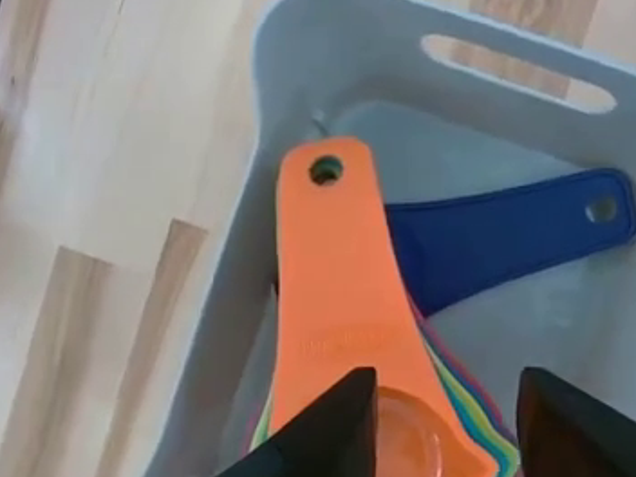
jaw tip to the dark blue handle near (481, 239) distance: 0.13 m
